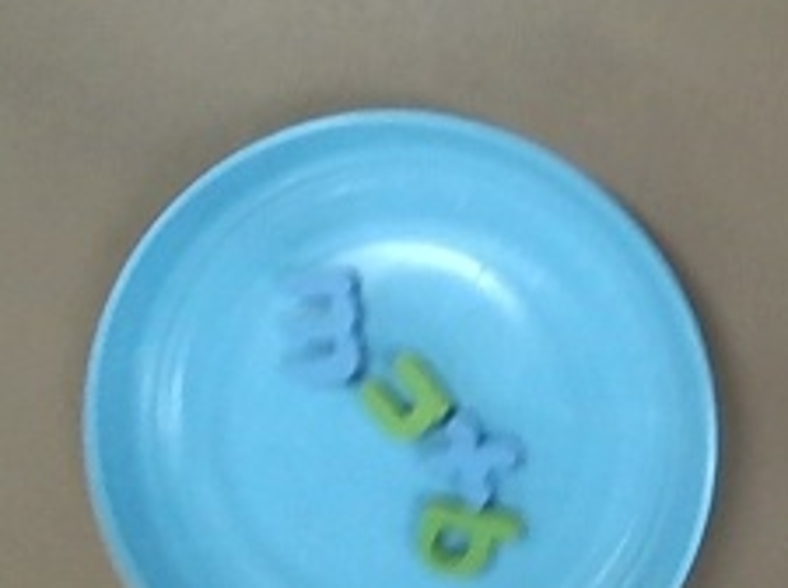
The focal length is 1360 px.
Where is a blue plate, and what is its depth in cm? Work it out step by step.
Position in the image: (404, 414)
Opposite edges: (85, 432), (716, 432)
Size in pixels = 716 - 85 = 631 px
Real size ≈ 19.8 cm
Distance from the camera = focal length × real size / size in pixels = 1360 × 19.8 / 631 = 42.7 cm
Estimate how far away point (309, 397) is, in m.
0.441
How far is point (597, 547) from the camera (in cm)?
43.1
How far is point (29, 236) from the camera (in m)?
0.454
